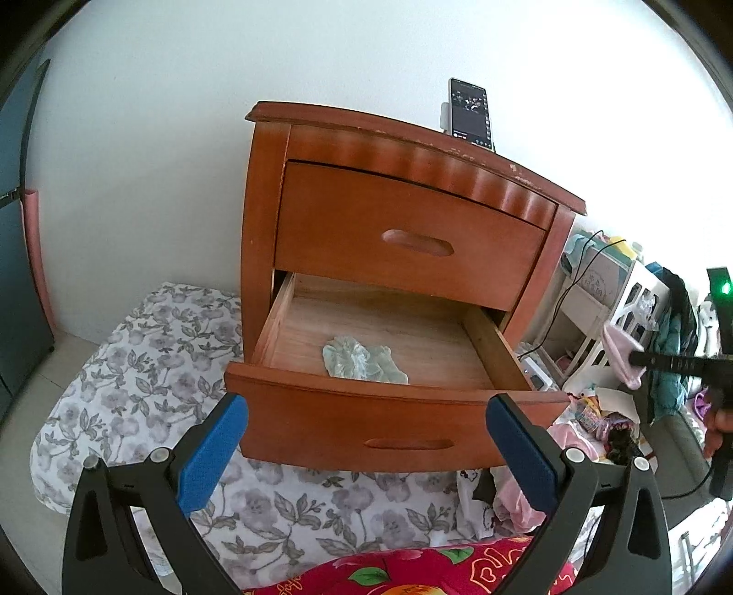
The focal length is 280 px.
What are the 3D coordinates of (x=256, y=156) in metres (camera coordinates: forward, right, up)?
(0.279, -0.132, 0.189)

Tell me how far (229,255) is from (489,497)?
84.7cm

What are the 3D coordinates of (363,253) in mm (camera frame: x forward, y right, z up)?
(362, -4, 80)

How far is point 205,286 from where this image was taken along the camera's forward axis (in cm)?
76.7

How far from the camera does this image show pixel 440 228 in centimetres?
34.6

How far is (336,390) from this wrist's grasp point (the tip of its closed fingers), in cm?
9.7

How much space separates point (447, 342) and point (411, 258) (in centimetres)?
19.8

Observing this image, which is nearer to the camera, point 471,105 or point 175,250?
point 471,105

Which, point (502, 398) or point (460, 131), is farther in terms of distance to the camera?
point (460, 131)

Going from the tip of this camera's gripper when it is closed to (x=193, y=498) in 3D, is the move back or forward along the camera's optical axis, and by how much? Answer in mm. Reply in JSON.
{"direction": "back", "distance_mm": 71}

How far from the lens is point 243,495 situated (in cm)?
33.0

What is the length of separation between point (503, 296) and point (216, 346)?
595 mm

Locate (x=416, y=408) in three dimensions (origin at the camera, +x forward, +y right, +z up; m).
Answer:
(0.238, 0.045, -0.083)

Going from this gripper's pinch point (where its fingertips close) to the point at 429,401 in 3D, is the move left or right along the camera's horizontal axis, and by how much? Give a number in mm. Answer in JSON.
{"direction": "right", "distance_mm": 55}

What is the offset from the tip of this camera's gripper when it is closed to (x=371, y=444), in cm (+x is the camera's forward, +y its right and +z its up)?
(14.2, 0.5, -10.2)

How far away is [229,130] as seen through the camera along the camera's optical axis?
0.540 m

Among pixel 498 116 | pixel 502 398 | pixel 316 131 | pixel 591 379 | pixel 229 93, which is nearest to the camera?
pixel 502 398

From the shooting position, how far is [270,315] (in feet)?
1.105

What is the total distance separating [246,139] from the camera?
0.560 meters

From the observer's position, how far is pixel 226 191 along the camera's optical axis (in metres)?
0.627

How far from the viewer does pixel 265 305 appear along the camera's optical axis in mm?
390

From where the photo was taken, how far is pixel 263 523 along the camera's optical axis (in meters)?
0.303

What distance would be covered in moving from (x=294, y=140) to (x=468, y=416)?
1.168ft

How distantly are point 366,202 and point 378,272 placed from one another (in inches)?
3.85

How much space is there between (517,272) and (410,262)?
0.568 feet

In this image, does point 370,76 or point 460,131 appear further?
point 370,76

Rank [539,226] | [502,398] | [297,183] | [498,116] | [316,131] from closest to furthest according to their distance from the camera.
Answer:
1. [502,398]
2. [316,131]
3. [297,183]
4. [539,226]
5. [498,116]
